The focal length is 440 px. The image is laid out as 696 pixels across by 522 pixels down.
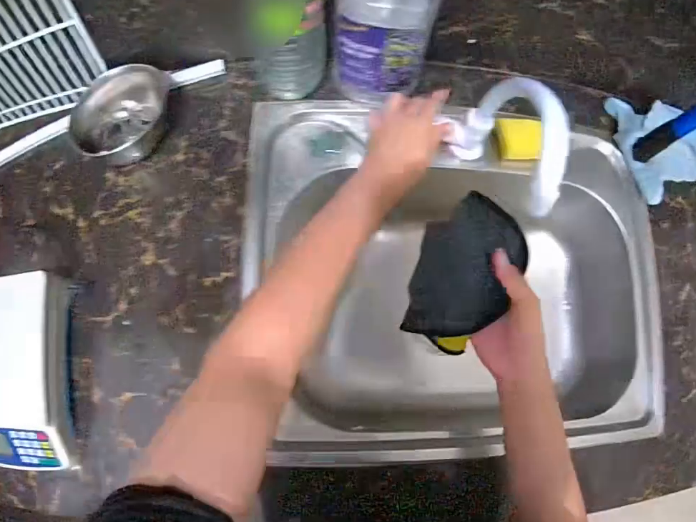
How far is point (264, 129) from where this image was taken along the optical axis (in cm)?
52.2

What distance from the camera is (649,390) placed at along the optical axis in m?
0.46

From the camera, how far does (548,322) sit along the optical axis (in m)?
0.64

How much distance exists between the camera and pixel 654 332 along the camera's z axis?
479mm

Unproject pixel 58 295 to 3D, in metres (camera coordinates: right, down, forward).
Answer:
(-0.329, 0.026, 0.419)

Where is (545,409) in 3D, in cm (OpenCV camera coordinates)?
(17.0, 12.3, 33.3)

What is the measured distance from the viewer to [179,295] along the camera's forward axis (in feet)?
1.54

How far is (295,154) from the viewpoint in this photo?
1.709ft

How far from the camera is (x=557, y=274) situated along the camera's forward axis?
2.076ft

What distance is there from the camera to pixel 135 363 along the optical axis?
446 mm

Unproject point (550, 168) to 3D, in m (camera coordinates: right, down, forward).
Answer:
(0.138, -0.068, 0.277)

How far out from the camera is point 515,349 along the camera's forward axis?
35.3 centimetres
